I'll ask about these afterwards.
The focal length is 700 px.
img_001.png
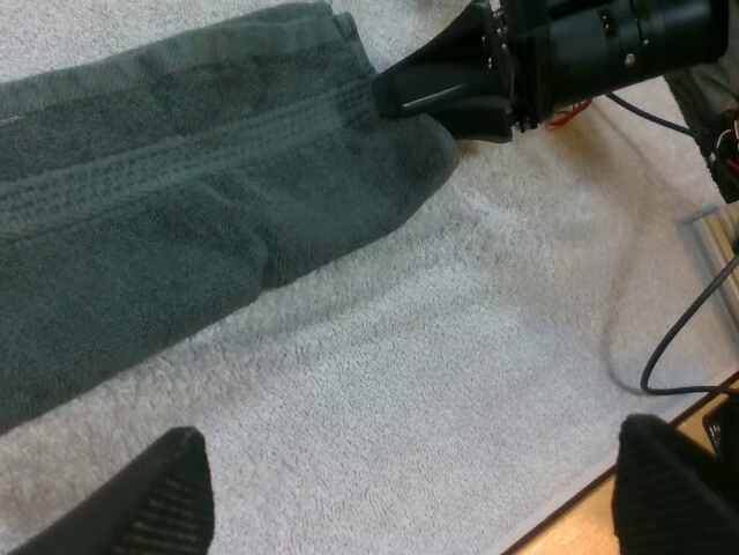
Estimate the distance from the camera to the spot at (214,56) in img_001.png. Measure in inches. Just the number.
14.9

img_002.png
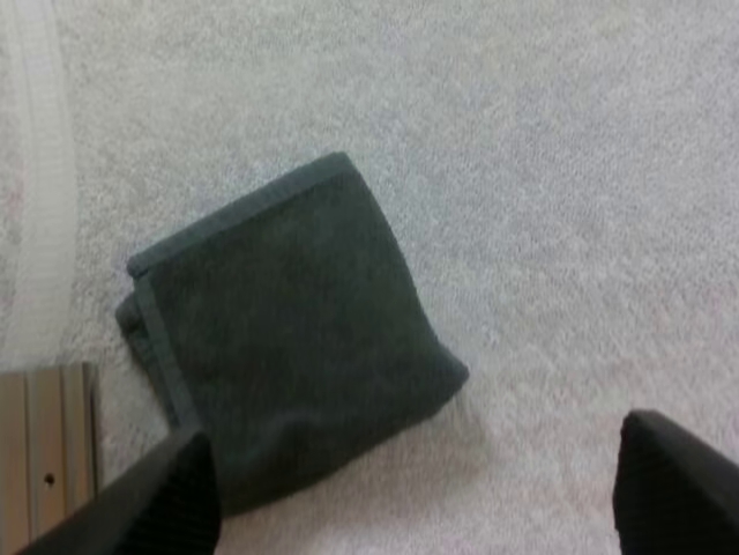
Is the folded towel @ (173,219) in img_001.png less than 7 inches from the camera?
Nope.

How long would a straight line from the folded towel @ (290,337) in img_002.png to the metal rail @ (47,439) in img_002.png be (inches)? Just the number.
5.4

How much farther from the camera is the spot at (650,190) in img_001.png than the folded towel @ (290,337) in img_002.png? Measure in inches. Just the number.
8.3

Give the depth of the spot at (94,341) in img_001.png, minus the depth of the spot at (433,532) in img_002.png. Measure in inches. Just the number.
-2.3

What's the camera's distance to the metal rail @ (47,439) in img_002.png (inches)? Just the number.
14.4

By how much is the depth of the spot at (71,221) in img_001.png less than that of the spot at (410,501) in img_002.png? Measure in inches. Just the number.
1.9

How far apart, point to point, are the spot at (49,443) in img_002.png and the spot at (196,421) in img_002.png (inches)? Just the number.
3.2

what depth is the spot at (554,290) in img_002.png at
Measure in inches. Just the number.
14.7

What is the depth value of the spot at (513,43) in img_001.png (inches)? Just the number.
12.9

